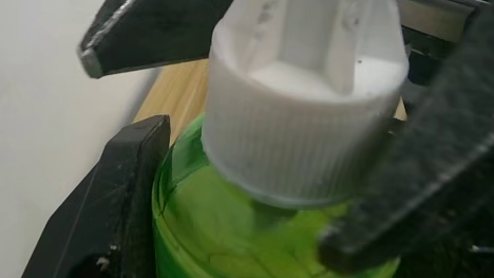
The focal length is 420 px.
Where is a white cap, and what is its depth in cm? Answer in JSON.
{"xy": [309, 62], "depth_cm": 5.3}
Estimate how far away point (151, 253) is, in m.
0.069
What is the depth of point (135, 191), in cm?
6.3
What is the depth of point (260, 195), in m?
0.058
